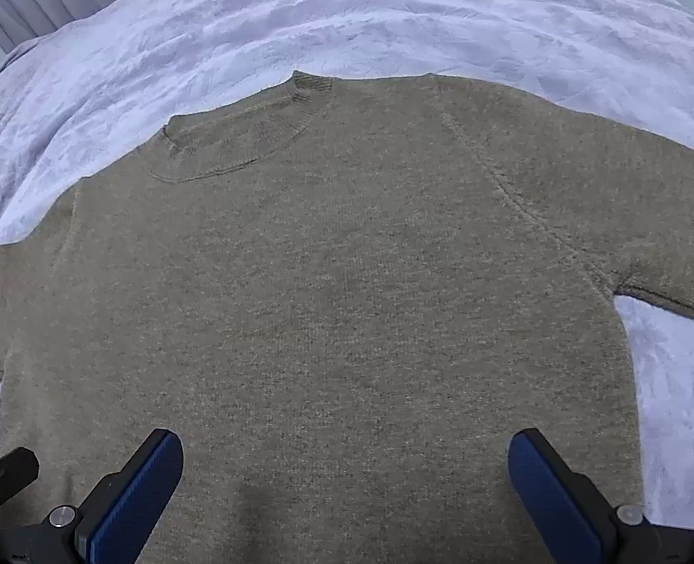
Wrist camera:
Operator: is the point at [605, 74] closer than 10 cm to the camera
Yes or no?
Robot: No
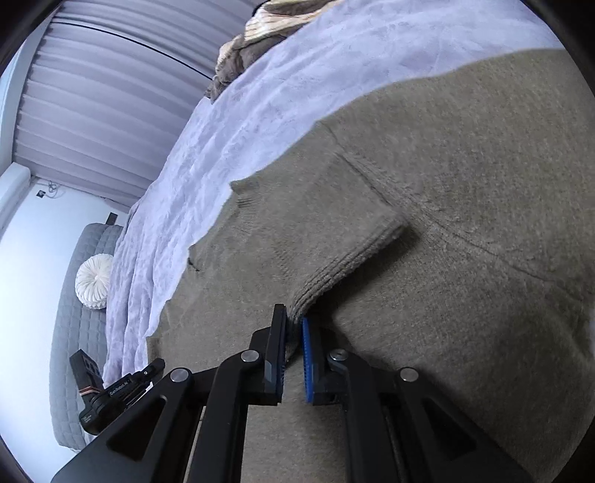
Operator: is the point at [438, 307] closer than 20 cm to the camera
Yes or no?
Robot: Yes
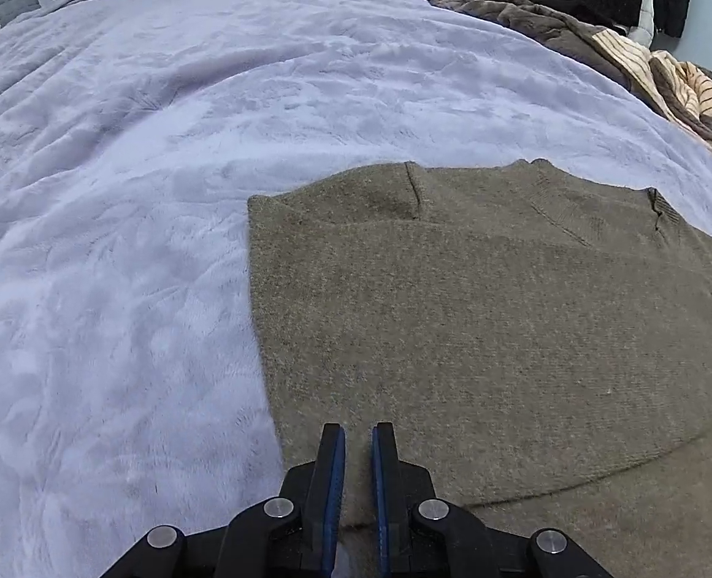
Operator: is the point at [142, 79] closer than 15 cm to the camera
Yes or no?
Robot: No
